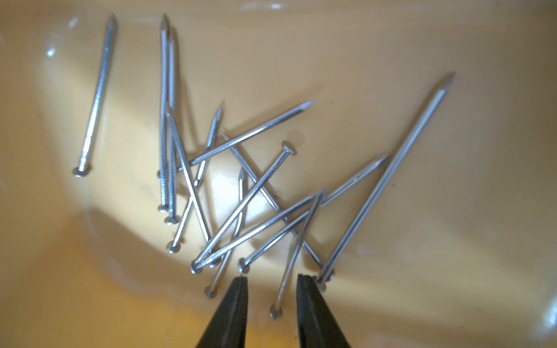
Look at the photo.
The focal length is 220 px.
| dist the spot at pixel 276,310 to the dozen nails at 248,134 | 8 centimetres |
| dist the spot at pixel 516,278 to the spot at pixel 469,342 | 4 centimetres |
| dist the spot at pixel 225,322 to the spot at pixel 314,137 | 6 centimetres |
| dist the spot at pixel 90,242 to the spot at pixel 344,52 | 15 centimetres |
